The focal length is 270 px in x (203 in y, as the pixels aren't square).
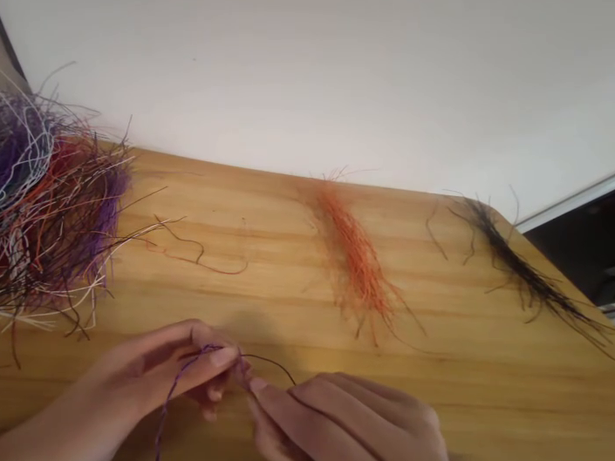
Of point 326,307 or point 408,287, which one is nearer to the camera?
point 326,307

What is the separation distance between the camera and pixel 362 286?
309mm

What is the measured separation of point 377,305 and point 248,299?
0.130 metres

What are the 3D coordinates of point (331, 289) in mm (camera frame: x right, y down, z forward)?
(23, 82, 293)

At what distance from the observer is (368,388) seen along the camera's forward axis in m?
0.137

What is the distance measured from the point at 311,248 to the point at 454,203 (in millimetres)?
300

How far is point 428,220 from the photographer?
1.491ft

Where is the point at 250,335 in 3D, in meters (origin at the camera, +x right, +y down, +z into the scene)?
(-0.046, 0.117, 0.217)

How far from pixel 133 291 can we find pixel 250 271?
113 millimetres

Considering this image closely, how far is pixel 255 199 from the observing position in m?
0.369

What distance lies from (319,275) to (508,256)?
0.276 meters

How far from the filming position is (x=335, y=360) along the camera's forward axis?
0.230 m

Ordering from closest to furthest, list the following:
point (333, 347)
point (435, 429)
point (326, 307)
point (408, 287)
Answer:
point (435, 429)
point (333, 347)
point (326, 307)
point (408, 287)

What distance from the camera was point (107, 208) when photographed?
240 mm

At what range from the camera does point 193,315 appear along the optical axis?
0.210 m

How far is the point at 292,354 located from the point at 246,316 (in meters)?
0.055

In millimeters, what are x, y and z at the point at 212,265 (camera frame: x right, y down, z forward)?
(-94, 46, 258)

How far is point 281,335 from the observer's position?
22.8 centimetres

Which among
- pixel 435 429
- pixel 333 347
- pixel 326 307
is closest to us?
pixel 435 429

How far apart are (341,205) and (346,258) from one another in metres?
0.125

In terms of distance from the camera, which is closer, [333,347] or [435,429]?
[435,429]

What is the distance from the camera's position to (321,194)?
43.4 centimetres
